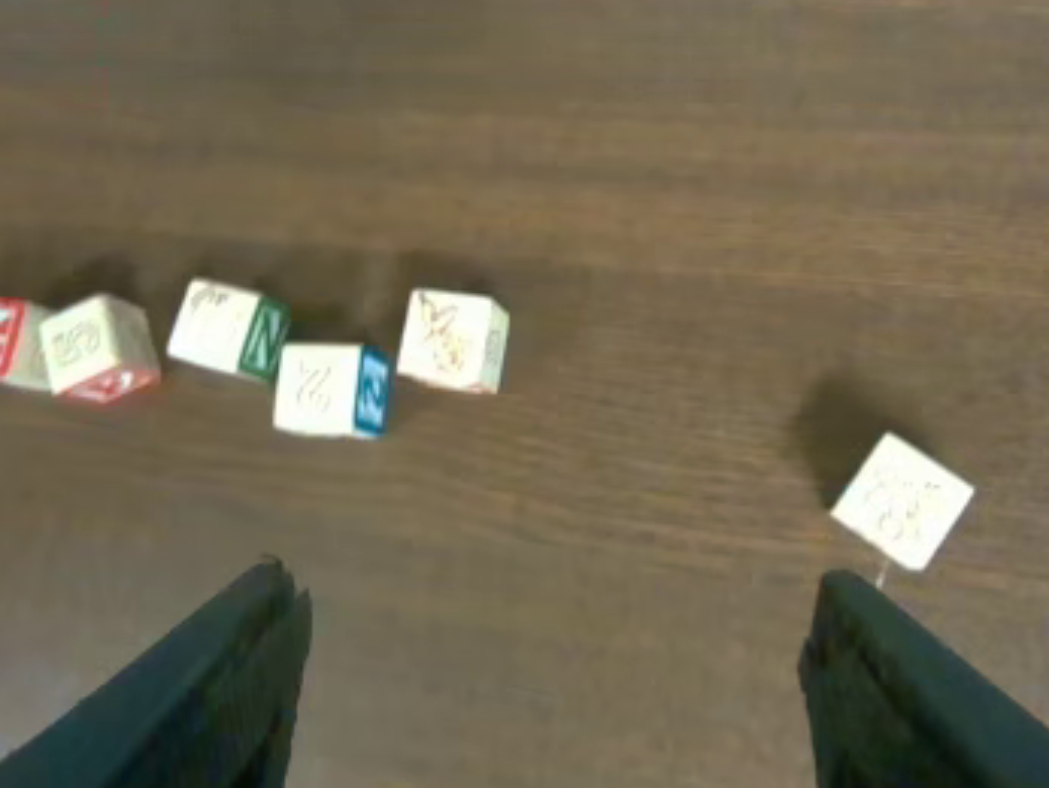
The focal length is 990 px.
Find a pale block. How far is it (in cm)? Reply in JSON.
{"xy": [904, 501], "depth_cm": 30.0}
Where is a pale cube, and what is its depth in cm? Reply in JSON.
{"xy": [453, 322], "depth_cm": 34.6}
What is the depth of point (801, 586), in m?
0.327
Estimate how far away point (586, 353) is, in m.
0.365
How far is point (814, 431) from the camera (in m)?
0.341
